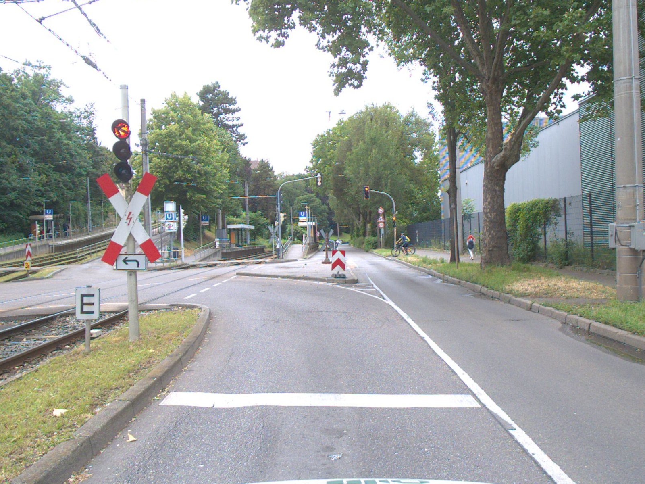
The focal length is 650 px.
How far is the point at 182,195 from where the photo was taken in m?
62.4

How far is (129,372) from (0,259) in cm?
5344

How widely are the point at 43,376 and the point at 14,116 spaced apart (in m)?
69.5

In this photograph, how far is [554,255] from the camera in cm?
2679

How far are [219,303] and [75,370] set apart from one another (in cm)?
897

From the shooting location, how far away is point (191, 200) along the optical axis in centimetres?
6125

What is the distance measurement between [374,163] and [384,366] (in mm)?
61388

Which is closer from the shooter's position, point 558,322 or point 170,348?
point 170,348

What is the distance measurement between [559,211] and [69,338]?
2037cm

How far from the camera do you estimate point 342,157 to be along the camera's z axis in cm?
7844

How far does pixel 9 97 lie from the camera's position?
6920cm

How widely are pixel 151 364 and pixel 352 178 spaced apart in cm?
6253

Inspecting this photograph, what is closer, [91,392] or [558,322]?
[91,392]

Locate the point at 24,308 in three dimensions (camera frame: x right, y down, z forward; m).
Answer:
(-7.67, 1.64, 17.06)

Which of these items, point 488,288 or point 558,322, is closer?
point 558,322

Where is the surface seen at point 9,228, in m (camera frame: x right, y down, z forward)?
(-35.16, -1.44, 74.39)

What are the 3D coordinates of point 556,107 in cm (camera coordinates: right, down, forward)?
(756, -412, 2075)

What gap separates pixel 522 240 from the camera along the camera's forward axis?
30.4 meters

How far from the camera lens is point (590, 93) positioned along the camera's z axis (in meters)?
17.1

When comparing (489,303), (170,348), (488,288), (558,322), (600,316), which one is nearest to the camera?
(170,348)

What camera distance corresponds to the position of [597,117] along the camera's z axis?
17.1 meters

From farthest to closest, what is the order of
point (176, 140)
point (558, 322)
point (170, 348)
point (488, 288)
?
point (176, 140), point (488, 288), point (558, 322), point (170, 348)

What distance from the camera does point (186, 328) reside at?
10.2 metres
